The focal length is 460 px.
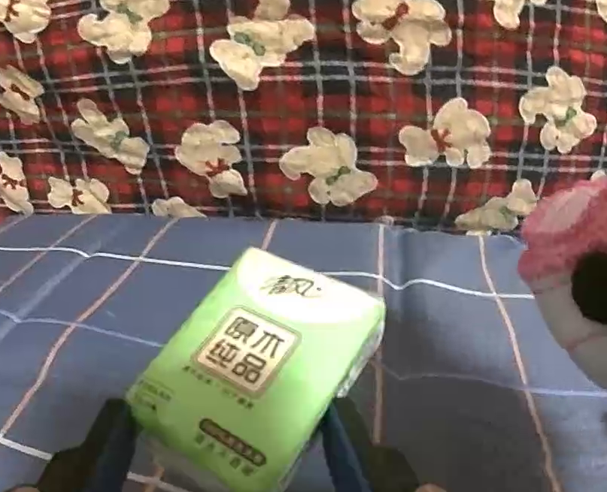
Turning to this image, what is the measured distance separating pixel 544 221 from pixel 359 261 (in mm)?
207

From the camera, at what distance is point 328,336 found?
0.395ft

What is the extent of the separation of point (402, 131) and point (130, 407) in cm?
29.9

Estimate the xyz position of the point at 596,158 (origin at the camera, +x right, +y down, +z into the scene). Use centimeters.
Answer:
(26.1, -8.2, 34.2)

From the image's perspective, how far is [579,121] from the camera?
12.84 inches

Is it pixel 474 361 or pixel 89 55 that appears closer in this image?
pixel 474 361

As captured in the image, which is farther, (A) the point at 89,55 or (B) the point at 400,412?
(A) the point at 89,55

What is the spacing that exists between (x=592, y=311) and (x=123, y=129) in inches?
14.41

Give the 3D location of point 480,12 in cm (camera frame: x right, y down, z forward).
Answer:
(13.5, -17.2, 29.1)

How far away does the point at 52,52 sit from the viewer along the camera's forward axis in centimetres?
32.2

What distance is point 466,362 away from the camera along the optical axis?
0.243m

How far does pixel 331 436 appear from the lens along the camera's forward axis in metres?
0.104

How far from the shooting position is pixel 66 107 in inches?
14.11

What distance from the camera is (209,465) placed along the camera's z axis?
96mm

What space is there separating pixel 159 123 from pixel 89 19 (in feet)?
0.355

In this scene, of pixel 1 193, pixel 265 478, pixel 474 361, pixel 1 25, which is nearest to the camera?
pixel 265 478

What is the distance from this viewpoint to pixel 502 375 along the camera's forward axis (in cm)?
23.4

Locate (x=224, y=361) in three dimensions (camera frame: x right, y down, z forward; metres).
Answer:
(-0.020, 0.030, 0.114)

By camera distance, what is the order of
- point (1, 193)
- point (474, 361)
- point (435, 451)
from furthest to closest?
point (1, 193)
point (474, 361)
point (435, 451)

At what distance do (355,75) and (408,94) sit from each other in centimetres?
4.2

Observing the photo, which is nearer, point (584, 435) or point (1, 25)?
point (584, 435)

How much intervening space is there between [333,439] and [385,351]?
151 millimetres

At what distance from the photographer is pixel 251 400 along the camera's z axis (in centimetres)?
10.7
